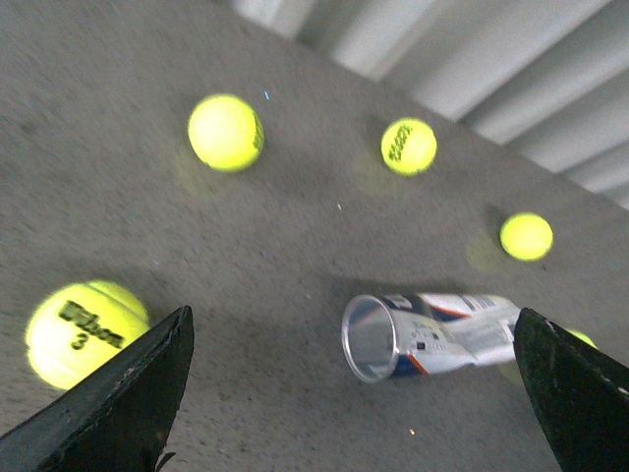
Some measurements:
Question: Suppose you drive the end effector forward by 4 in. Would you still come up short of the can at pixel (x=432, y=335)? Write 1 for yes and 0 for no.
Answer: 1

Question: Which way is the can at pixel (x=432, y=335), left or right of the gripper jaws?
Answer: Right

